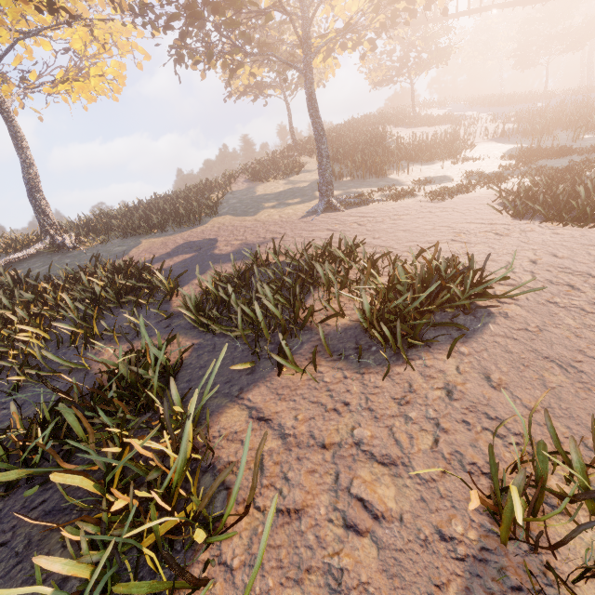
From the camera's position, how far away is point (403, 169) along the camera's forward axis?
2000 cm

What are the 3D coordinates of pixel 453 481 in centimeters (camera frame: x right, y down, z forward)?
(167, 197, 319)

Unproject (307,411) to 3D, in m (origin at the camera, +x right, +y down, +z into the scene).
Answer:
(0.13, 1.57, 4.11)

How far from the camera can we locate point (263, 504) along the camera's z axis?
10.3 feet

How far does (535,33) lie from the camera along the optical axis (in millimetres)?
41219

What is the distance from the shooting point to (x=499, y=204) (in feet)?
38.8

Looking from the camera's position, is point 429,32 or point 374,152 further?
point 429,32

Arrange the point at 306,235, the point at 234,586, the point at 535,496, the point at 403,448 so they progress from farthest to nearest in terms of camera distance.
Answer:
the point at 306,235
the point at 403,448
the point at 535,496
the point at 234,586

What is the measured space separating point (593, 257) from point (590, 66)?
64.7 metres

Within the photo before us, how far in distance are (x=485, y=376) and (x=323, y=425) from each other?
2.49 meters

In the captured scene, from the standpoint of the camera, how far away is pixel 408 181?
18.1 meters

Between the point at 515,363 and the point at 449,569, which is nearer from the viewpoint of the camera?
the point at 449,569

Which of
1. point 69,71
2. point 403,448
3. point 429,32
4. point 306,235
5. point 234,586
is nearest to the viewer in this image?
point 234,586

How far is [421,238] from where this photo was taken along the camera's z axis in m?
9.77

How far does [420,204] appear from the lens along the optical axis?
13750mm

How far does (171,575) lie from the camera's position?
270 cm

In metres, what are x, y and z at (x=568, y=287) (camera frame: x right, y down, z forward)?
(5.50, -0.20, 6.04)

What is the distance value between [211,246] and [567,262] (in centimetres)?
1177

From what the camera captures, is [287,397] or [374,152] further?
[374,152]

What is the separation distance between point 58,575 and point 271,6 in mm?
20404

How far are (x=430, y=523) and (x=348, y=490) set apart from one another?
0.82m

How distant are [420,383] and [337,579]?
2.55 metres

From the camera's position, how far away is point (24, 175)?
15281mm
